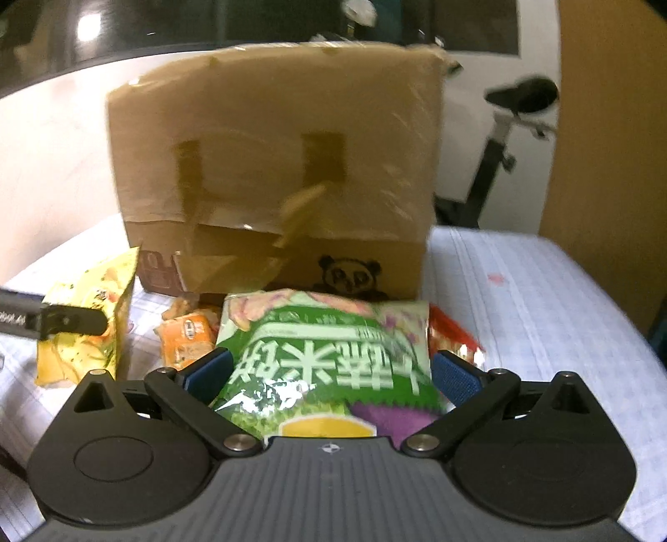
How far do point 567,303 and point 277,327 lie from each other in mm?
331

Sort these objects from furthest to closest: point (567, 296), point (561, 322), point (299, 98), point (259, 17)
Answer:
point (259, 17) > point (567, 296) > point (561, 322) > point (299, 98)

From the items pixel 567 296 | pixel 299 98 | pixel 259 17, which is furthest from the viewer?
pixel 259 17

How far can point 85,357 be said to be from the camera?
6.45 inches

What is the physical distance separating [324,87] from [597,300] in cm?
38.2

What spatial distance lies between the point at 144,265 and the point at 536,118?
1040 millimetres

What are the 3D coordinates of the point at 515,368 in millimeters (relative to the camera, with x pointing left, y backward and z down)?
(-146, -207, 72)

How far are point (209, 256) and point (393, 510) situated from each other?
0.780 ft

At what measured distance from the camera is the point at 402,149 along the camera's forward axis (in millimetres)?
178

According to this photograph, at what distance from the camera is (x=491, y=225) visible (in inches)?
43.25

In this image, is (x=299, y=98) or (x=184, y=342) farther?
(x=184, y=342)

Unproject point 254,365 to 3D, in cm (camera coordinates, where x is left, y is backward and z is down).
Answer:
(2.6, -10.7, 3.2)

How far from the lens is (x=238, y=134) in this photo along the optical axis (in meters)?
0.196

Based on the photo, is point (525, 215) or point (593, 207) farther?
point (525, 215)

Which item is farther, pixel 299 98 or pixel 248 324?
pixel 299 98

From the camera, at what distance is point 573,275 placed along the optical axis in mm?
335

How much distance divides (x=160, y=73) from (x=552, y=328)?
16.30 inches

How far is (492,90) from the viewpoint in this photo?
2.362 feet

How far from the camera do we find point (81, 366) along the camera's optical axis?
16.0 centimetres

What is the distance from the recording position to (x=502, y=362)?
0.215 m

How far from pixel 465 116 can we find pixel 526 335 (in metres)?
1.127

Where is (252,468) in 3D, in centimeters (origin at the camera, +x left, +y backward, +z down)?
(1.4, -4.8, 3.5)

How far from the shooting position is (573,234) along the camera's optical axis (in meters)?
0.443
